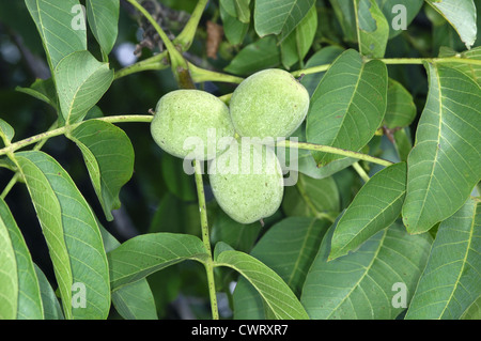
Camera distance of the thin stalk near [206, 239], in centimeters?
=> 52.0 cm or so.
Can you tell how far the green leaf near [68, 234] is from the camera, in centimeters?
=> Close to 45.0 cm.
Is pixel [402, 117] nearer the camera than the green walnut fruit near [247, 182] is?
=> nope
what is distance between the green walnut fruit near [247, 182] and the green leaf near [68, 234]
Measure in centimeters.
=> Straight line: 11.8 cm.
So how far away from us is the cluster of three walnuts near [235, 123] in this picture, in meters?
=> The cluster of three walnuts near [235, 123] sits about 0.513 m away.
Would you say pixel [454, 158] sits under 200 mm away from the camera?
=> nope
